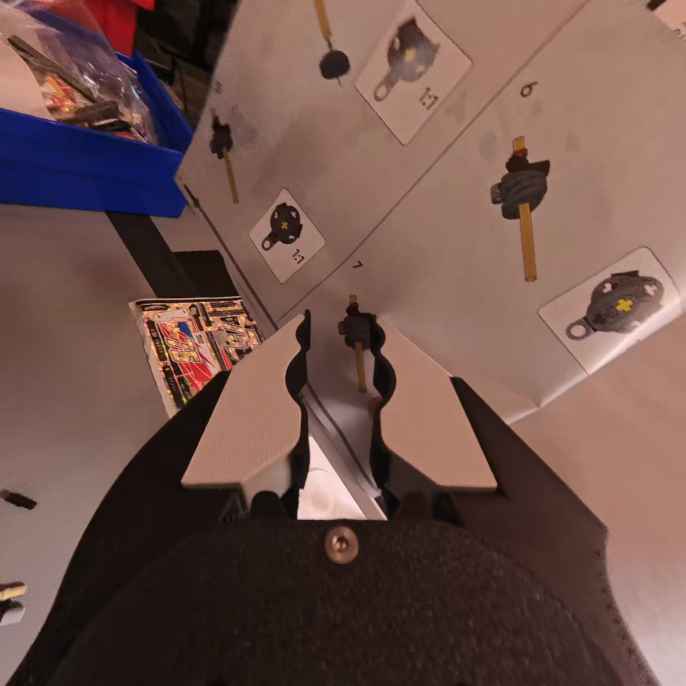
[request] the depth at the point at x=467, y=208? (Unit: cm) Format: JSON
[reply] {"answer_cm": 12.4}
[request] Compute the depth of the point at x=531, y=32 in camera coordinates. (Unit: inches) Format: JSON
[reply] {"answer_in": 4.1}
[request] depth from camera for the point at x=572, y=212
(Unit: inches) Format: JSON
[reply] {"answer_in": 4.3}
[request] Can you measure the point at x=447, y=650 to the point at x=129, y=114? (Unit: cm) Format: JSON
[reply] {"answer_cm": 47.8}
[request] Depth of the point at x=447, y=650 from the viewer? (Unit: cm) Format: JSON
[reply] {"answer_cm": 3.9}
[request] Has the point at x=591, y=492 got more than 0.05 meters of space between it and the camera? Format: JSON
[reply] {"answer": true}
